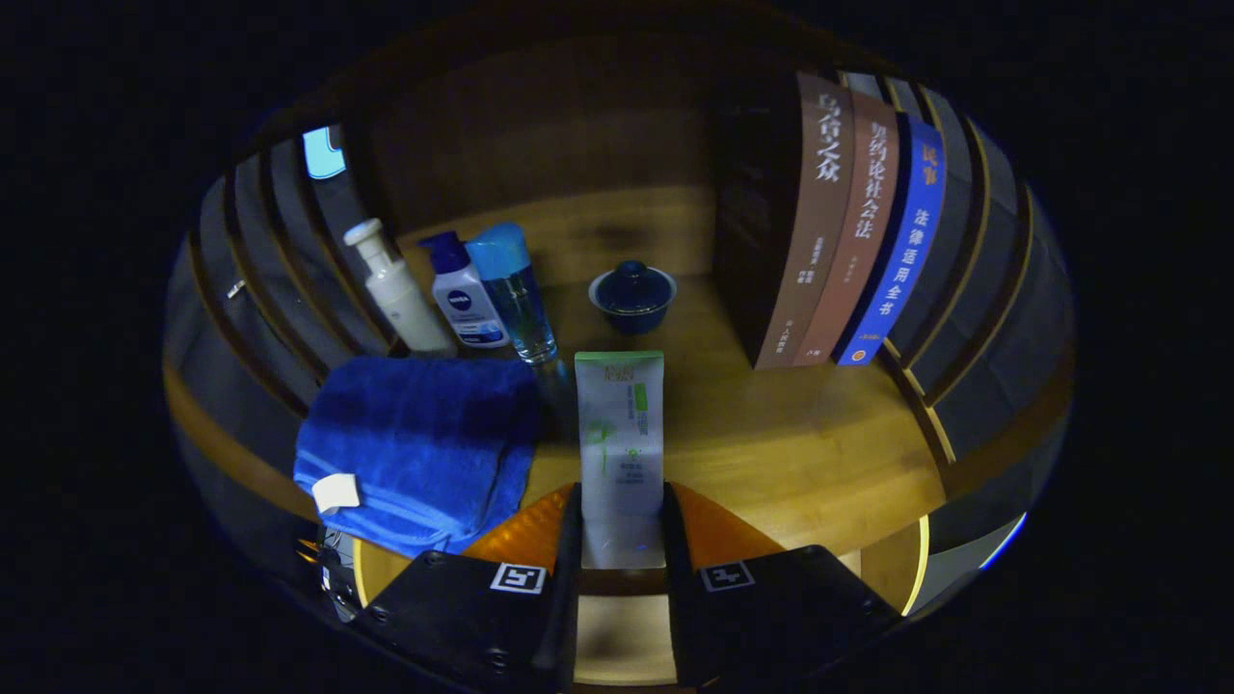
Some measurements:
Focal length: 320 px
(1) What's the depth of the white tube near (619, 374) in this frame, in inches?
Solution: ~5.3 in
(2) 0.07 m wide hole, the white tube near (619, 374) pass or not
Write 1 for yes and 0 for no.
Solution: 1
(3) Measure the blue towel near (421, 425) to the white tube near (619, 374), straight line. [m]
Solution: ~0.136 m
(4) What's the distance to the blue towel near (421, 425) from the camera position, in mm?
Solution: ~166 mm
